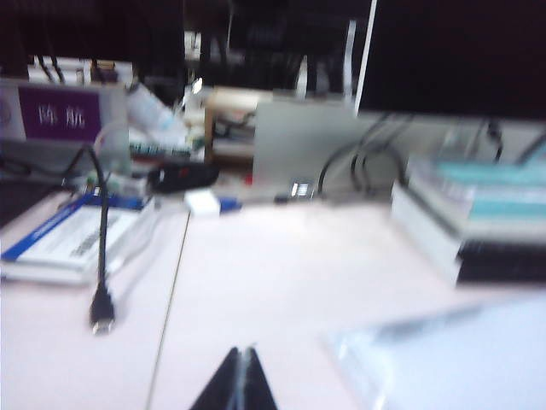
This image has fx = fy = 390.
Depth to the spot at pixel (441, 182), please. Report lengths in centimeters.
50.0 cm.
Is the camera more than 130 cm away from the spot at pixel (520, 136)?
No.
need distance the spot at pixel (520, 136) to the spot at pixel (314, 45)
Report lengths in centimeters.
38.6 cm.
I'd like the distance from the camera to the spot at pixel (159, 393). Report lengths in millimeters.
290 mm.
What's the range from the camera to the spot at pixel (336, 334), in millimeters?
362 mm.
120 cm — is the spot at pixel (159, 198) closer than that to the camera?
Yes.
